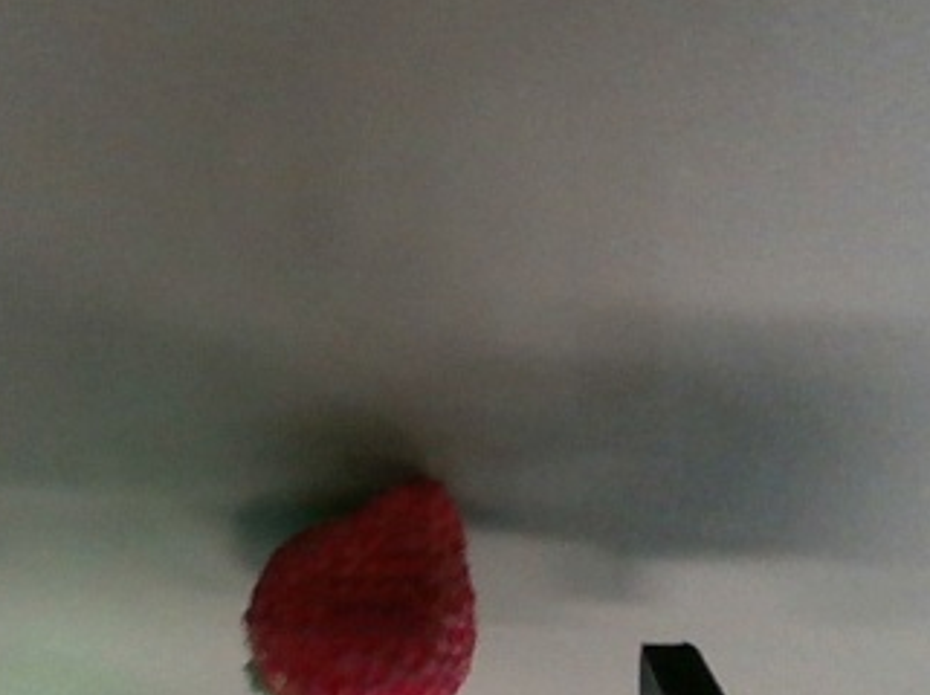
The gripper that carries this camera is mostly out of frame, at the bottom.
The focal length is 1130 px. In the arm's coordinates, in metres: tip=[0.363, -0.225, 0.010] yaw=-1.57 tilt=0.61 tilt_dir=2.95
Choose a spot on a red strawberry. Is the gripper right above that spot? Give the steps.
Red strawberry: pixel (363, 603)
Going straight down, the gripper lands at: (313, 667)
Gap right in the image ~ 0.008 m
Gap up in the image ~ 0.019 m
Image right, in the arm's axes = (cos(yaw), sin(yaw)) = (cos(-1.57), sin(-1.57)) = (0.001, -1.000)
Image up, in the arm's axes = (-sin(yaw), cos(yaw)) = (1.000, 0.001)
Move = gap right * image right + gap up * image up = 0.008 * (0.001, -1.000) + 0.019 * (1.000, 0.001) = (0.019, -0.008) m
Goal = tip + move = (0.363, -0.225) + (0.019, -0.008) = (0.382, -0.233) m
Distance to move = sqrt(0.019**2 + (-0.008)**2) = 0.021 m
Lined up (within 0.02 m)? 0.021 >= 0.02, so no
